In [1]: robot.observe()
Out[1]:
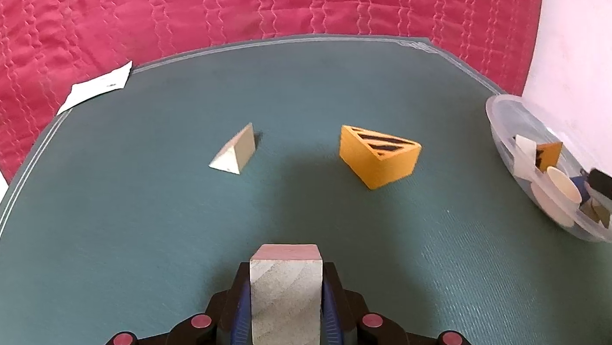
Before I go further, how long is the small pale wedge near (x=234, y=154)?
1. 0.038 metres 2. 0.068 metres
1.

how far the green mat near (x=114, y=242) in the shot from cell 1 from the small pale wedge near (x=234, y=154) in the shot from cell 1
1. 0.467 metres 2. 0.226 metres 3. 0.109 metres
3.

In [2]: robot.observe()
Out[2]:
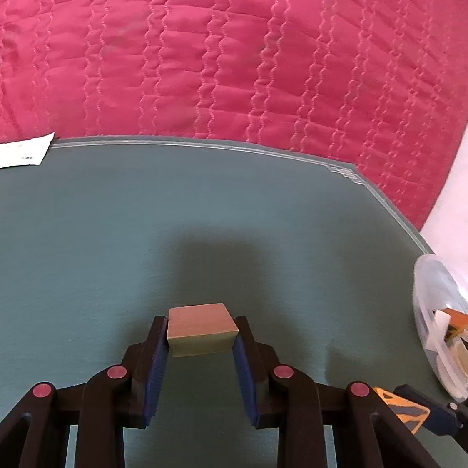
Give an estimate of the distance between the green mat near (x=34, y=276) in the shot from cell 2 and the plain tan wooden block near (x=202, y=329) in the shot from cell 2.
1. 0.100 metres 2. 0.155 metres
2.

